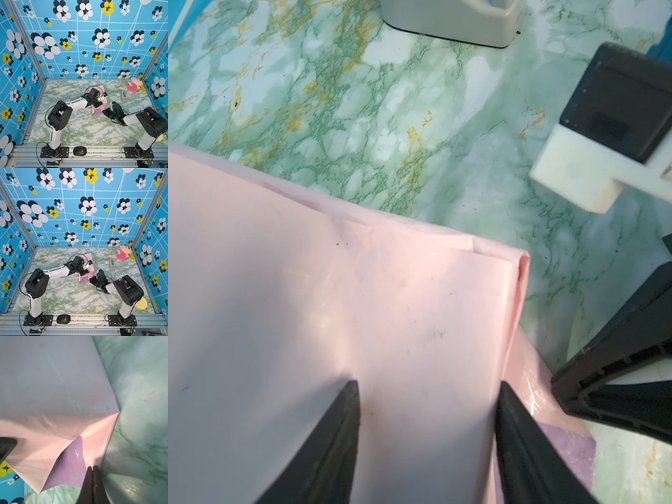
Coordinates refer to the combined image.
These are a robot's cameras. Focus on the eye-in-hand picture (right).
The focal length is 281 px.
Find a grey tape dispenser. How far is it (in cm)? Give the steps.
Position in the image: (450, 21)
Opposite edges: (387, 23), (518, 23)
Size in pixels = 518 - 387 = 131 px
Real size ≈ 11.0 cm
Depth = focal length × real size / size in pixels = 281 × 11.0 / 131 = 23.6 cm
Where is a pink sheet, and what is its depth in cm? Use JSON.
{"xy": [224, 305], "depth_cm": 10.4}
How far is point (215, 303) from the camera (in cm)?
10.5
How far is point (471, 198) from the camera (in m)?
0.191
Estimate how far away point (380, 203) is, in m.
0.199
